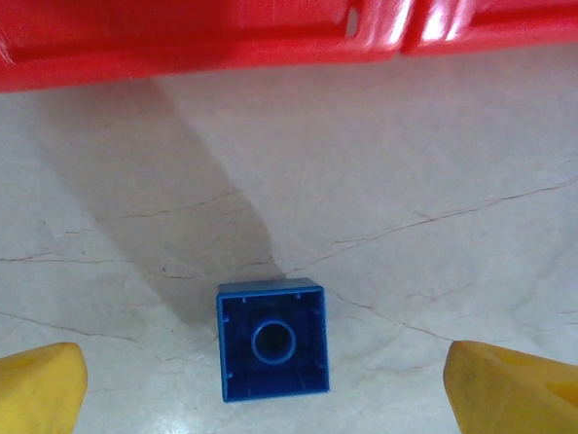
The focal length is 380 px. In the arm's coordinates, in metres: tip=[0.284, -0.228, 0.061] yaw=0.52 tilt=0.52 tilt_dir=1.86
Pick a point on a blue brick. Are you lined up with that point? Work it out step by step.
Blue brick: at (272, 340)
Going straight down, the gripper lands at: (254, 341)
Gap right in the image ≈ 0.006 m
Gap up in the image ≈ 0.000 m
Image right, in the arm's axes = (cos(yaw), sin(yaw)) = (cos(0.52), sin(0.52)) = (0.868, 0.497)
Image up, in the arm's axes = (-sin(yaw), cos(yaw)) = (-0.497, 0.868)
Move = gap right × image right + gap up × image up = 0.006 × (0.868, 0.497) + 0.000 × (-0.497, 0.868) = (0.005, 0.003) m
New position = tip + move = (0.284, -0.228) + (0.005, 0.003) = (0.289, -0.225) m
Length of the move = √(0.005² + 0.003²) = 0.006 m
Lined up (within 0.02 m)? 0.006 < 0.02, so yes
